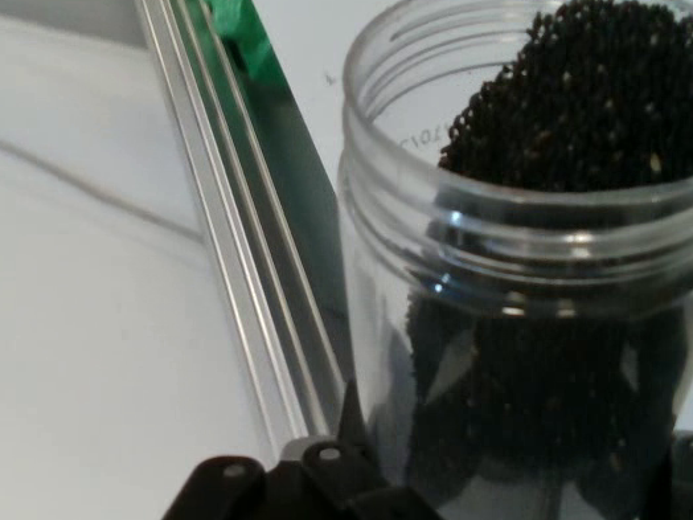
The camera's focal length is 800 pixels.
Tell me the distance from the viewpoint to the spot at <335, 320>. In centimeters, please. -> 66.8 cm.
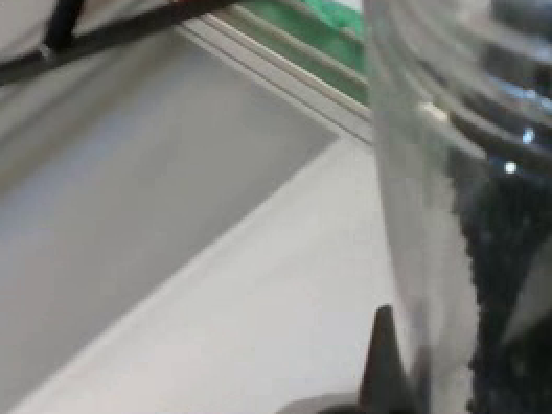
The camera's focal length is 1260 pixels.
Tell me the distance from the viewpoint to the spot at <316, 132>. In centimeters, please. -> 94.2 cm.
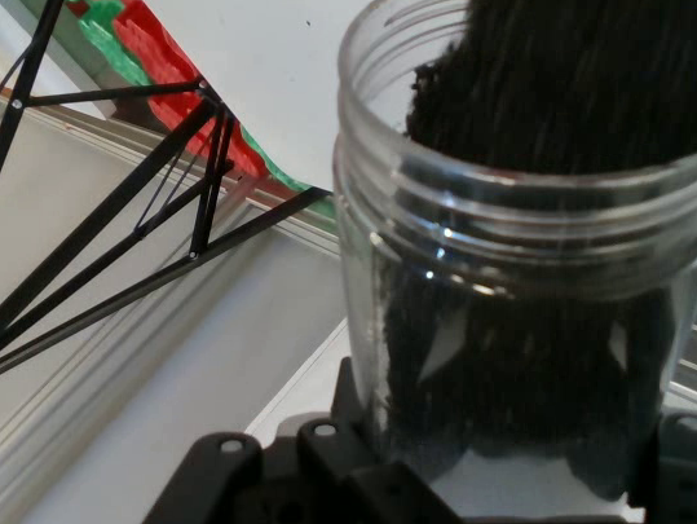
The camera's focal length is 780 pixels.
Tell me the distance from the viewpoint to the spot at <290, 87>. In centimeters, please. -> 60.7 cm.
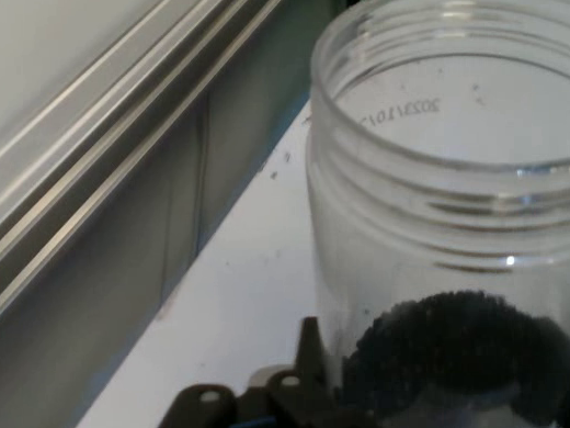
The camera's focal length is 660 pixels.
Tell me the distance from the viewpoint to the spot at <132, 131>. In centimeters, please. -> 46.7 cm.
